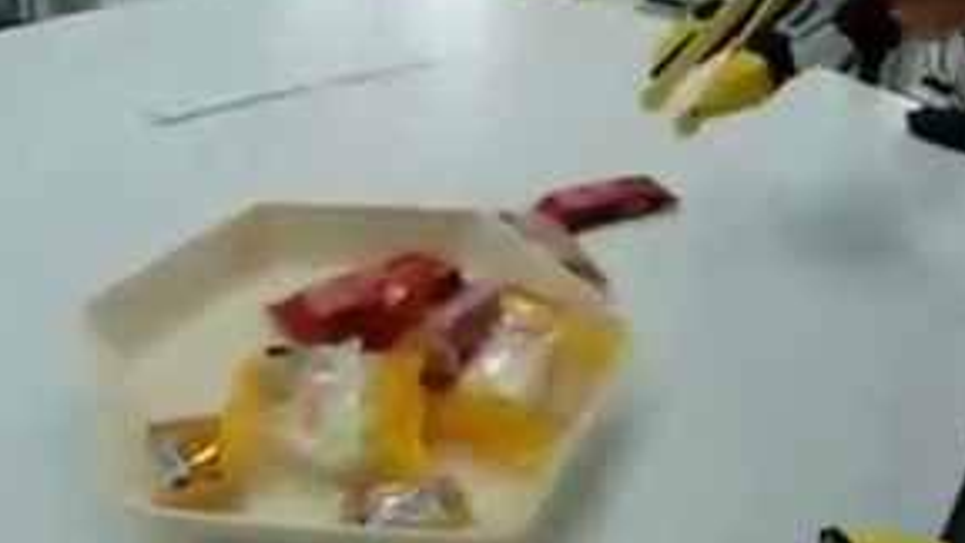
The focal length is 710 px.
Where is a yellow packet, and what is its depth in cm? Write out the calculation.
Position in the image: (534, 377)
Endpoints: (476, 354), (573, 420)
Apparent span = √((573 − 476)² + (420 − 354)²) = 117 px
Physical span ≈ 4.3 cm
Depth = focal length × physical span ÷ apparent span = 710 × 4.3 ÷ 117 = 26.1 cm
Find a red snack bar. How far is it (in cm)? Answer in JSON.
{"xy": [577, 209], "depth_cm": 40.0}
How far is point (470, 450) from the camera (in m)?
0.245
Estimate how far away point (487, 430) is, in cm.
24.2
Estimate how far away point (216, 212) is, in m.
0.421
